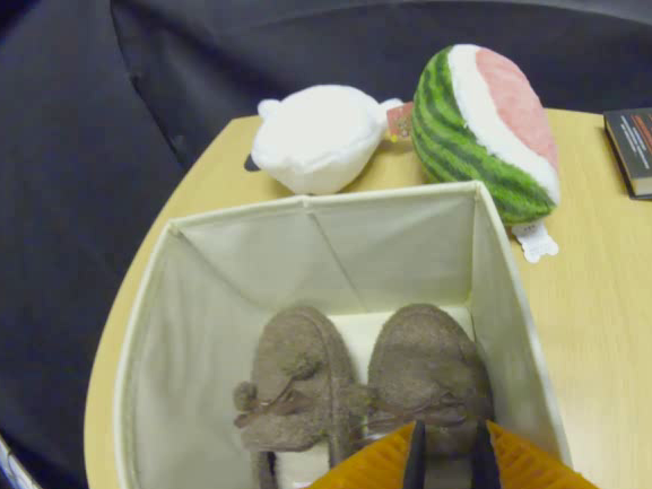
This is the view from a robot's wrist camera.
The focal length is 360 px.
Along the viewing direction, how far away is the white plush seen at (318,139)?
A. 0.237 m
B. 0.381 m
B

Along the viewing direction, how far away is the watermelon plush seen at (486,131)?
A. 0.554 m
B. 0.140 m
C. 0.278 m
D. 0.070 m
C

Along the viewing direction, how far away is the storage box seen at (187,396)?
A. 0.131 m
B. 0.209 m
B

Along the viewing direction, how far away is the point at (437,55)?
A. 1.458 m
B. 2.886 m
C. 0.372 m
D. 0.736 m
C

